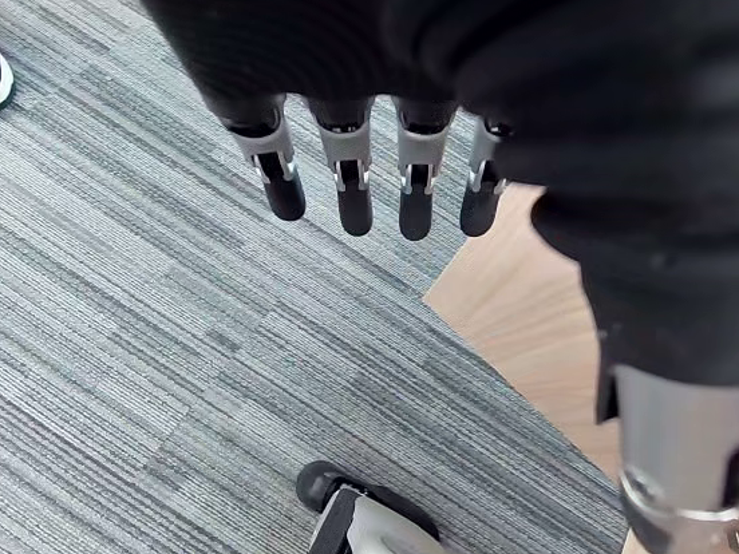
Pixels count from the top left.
please estimate depth for point <465, 469>
1. 53.0 cm 2. 110.9 cm
1.
Tell me which of point <34, 2> and point <667, 95> is more distant from the lens.
1. point <667, 95> 2. point <34, 2>
2.
Which is the closer of the two, point <186, 162> or point <344, 209>?
1. point <186, 162> 2. point <344, 209>
2.
Find the depth of point <391, 229>.
1. 131.1 cm 2. 32.5 cm 3. 16.2 cm 4. 65.3 cm
4.
For this image, determine the depth of point <402, 438>.
1. 150.1 cm 2. 250.8 cm 3. 89.8 cm 4. 53.7 cm
4.
Next, the distance between point <344, 209> and point <186, 162>.
1. 55.8 cm 2. 583.8 cm 3. 122.0 cm 4. 266.9 cm
1.
